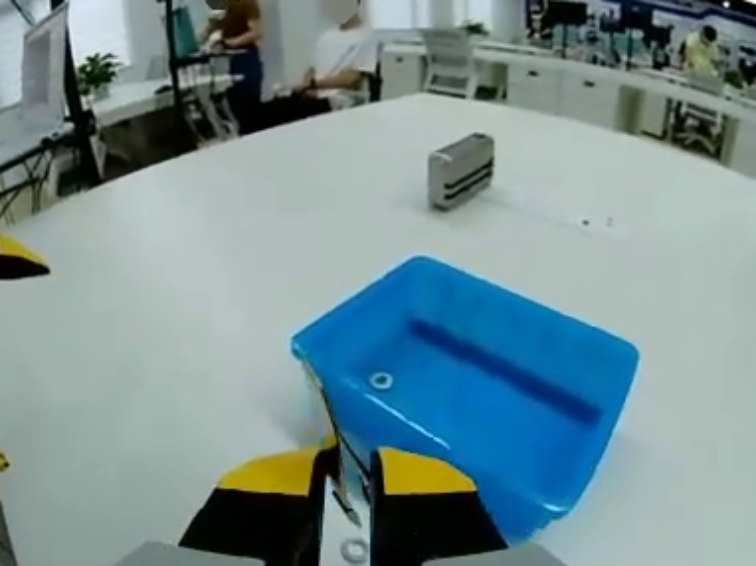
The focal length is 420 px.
- deeper object, the blue container @ (x=507, y=388) vs the small grey box @ (x=460, y=167): The small grey box
- the small grey box @ (x=460, y=167) measured width: 0.075 meters
